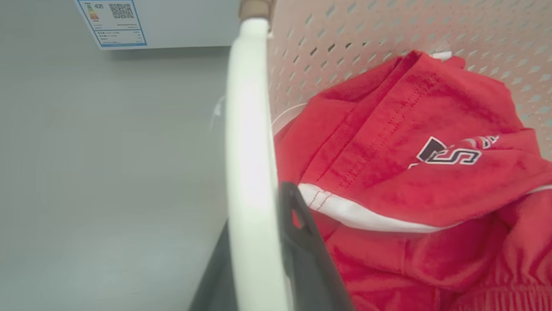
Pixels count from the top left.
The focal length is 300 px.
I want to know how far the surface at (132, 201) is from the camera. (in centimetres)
40.3 cm
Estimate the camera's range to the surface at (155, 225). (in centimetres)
39.9 cm
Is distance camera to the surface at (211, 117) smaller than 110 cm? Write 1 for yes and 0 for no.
1
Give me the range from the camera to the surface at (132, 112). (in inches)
17.4 in
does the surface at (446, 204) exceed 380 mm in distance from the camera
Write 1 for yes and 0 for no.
0
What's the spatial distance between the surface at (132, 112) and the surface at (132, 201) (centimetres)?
13.6 cm
